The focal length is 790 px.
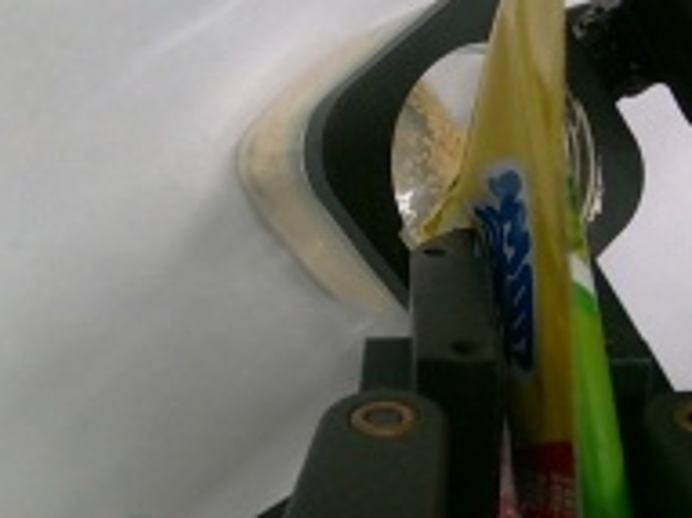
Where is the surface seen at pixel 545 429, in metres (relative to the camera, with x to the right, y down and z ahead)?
(0.022, 0.018, 0.083)

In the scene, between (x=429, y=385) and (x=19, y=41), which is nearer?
(x=429, y=385)

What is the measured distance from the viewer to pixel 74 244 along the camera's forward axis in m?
0.231

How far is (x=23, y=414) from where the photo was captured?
22.9 cm

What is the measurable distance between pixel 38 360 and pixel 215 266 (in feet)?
0.185

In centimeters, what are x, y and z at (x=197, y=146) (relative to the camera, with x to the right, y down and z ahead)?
(-4.4, -3.3, 24.1)

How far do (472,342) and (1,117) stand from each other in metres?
0.179

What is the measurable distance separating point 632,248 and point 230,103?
0.542ft

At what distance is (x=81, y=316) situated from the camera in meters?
0.233

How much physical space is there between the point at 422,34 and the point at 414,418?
0.121 meters

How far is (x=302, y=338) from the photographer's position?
25.7 centimetres

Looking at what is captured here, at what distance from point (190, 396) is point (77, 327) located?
0.128ft

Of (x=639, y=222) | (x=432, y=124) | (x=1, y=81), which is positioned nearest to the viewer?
(x=432, y=124)

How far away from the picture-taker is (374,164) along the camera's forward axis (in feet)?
0.570

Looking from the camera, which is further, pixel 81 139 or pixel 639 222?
pixel 639 222

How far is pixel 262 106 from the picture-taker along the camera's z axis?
0.247 m

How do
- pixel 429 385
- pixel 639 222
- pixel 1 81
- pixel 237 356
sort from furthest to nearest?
pixel 639 222 > pixel 237 356 > pixel 1 81 > pixel 429 385

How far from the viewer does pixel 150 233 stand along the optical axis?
238 mm

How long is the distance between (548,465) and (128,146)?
0.182m

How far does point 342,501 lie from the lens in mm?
64

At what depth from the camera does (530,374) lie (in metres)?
0.087

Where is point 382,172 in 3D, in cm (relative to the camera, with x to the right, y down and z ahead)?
(0.8, -1.9, 17.4)

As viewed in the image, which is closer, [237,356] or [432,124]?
[432,124]
